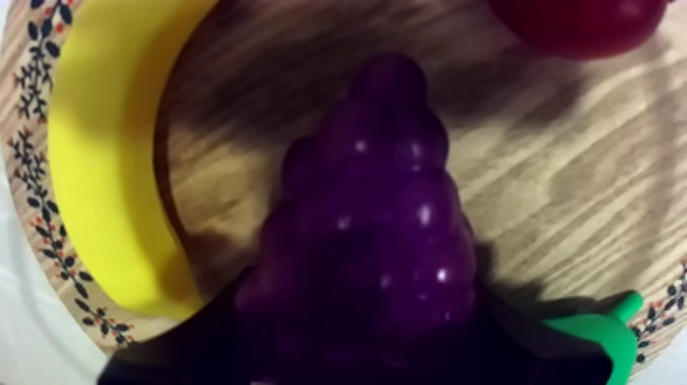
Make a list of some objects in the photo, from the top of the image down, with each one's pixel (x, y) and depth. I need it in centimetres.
1. yellow toy banana: [116, 62]; 8.0 cm
2. round wooden plate: [569, 177]; 12.1 cm
3. green toy pepper: [610, 331]; 12.1 cm

